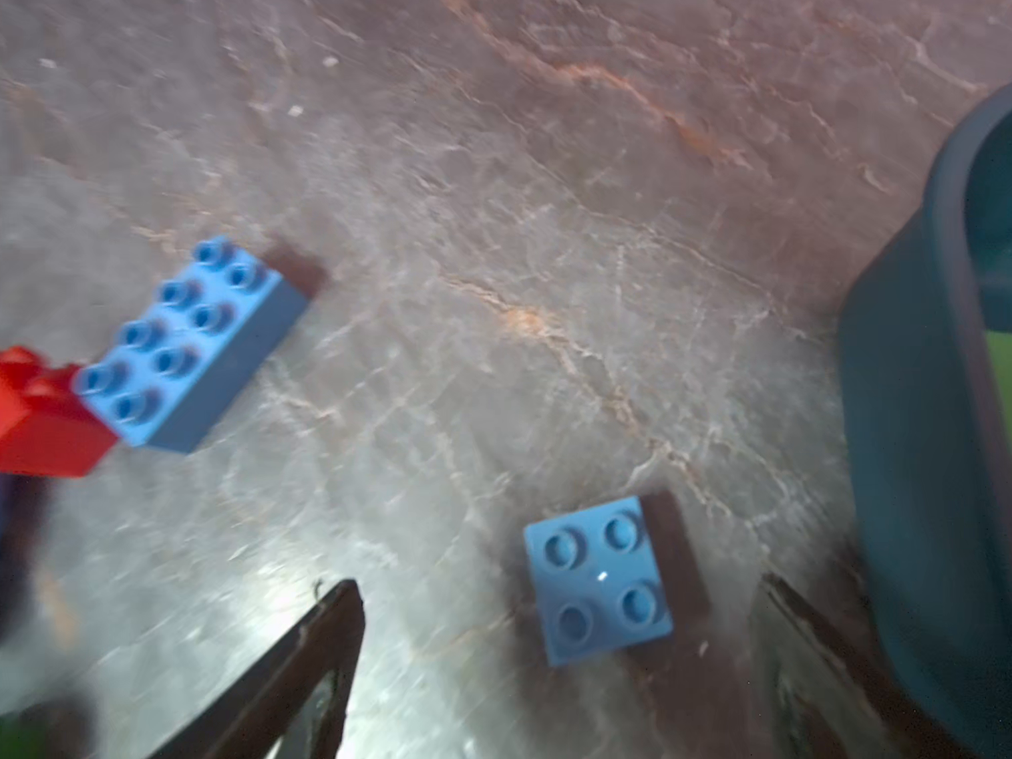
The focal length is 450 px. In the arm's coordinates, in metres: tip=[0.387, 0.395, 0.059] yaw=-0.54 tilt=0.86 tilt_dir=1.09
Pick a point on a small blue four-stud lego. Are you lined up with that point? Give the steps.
Small blue four-stud lego: at (596, 580)
Spot straight below the gripper: (550, 597)
Offset right in the image: about 0.012 m
Offset up in the image: about 0.004 m
Image right, in the arm's axes = (cos(yaw), sin(yaw)) = (cos(-0.54), sin(-0.54)) = (0.858, -0.514)
Image up, in the arm's axes = (-sin(yaw), cos(yaw)) = (0.514, 0.858)
Move = offset right * image right + offset up * image up = 0.012 * (0.858, -0.514) + 0.004 * (0.514, 0.858) = (0.012, -0.003) m
New position = tip + move = (0.387, 0.395) + (0.012, -0.003) = (0.399, 0.392) m
Distance to move = sqrt(0.012^2 + (-0.003)^2) = 0.012 m
Lined up (within 0.02 m)? 0.012 < 0.02, so yes
